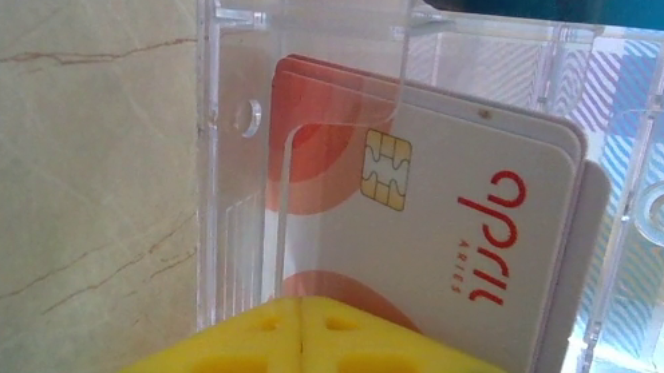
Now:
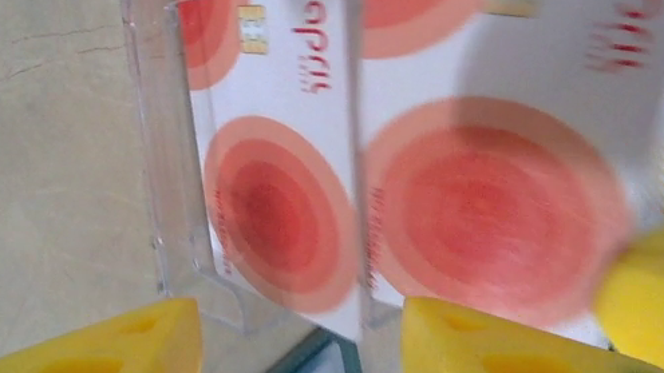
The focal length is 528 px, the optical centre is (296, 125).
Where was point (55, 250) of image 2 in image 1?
out of view
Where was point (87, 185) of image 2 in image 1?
out of view
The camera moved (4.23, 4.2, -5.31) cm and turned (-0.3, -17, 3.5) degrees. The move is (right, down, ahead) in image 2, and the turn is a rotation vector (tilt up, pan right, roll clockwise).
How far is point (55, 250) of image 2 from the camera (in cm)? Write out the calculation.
Same point in image 1: out of view, so can't triangulate
Depth ~ 12.8 cm
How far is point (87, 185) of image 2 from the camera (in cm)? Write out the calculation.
Same point in image 1: out of view, so can't triangulate
Depth ~ 13.1 cm
